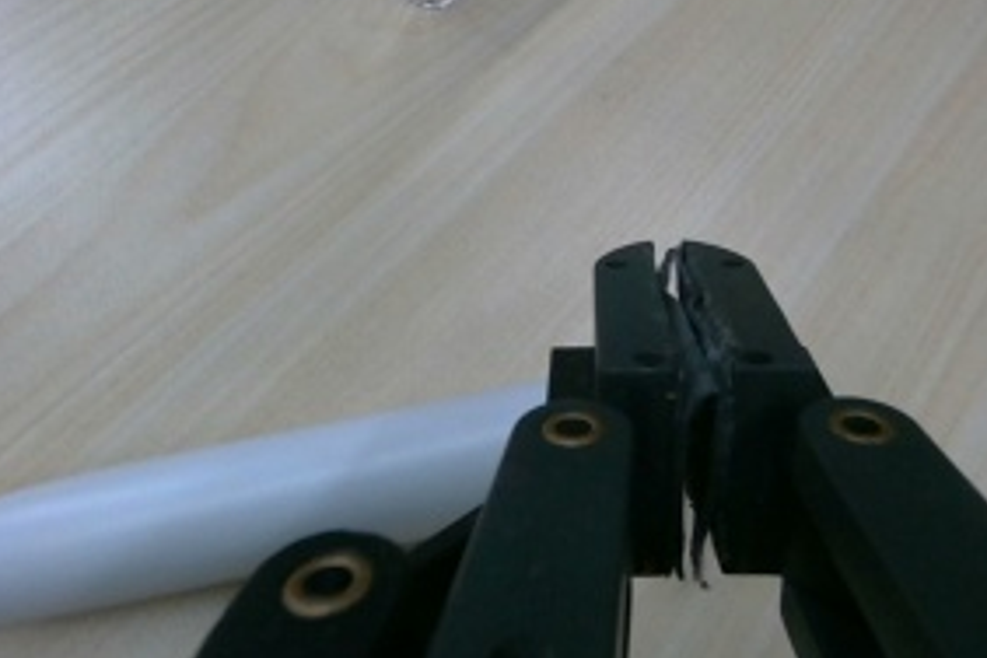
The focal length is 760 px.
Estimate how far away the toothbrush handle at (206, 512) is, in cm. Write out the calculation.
Physical span: about 2.5 cm
Edges: (194, 453), (222, 583)
Apparent span = sqrt((222 - 194)^2 + (583 - 453)^2) = 133 px
Distance from the camera = focal length * physical span / apparent span = 760 * 2.5 / 133 = 14.3 cm
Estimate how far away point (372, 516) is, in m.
0.140
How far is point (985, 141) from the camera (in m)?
0.206
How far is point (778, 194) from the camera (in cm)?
19.6
